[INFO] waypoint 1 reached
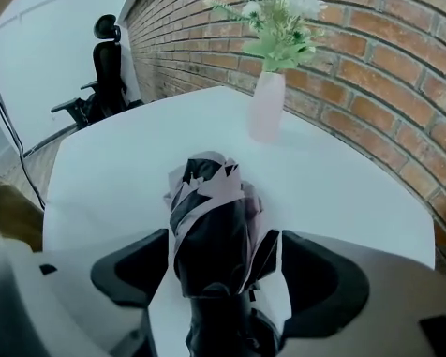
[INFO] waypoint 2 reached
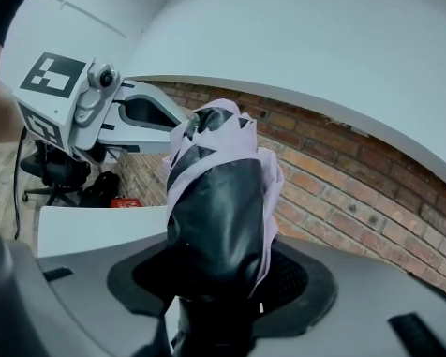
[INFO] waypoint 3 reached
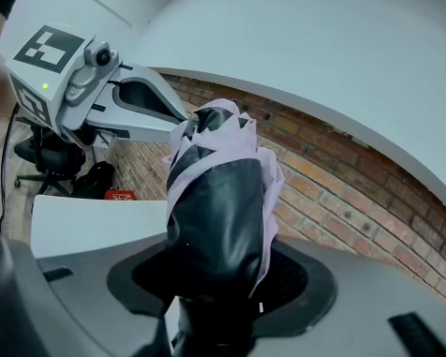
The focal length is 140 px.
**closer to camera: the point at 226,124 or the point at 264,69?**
The nearer one is the point at 226,124.

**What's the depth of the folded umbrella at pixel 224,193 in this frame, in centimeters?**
It's 7.9 cm away.

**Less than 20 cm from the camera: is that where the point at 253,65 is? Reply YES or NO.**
NO

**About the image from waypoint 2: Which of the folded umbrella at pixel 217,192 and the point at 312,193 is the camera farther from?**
The point at 312,193 is the farther one.

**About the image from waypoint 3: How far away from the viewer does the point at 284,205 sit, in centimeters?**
48.5 cm from the camera.

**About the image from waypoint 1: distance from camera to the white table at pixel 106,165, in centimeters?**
The white table at pixel 106,165 sits about 21.1 cm away.

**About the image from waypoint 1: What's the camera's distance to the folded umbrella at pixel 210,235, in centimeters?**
Around 9.5 cm.

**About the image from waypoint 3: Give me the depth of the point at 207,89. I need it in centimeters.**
Roughly 69.1 cm from the viewpoint.

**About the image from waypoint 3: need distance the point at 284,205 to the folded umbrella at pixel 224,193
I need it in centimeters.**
Around 47.0 cm.

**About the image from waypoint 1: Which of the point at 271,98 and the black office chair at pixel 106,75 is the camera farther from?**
It's the black office chair at pixel 106,75.

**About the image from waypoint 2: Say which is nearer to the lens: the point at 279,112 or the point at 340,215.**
The point at 340,215 is closest.

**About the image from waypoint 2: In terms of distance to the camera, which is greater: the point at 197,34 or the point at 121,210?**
The point at 197,34 is further.

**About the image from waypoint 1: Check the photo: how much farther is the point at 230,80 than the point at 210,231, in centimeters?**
The point at 230,80 sits 34.8 cm further back.

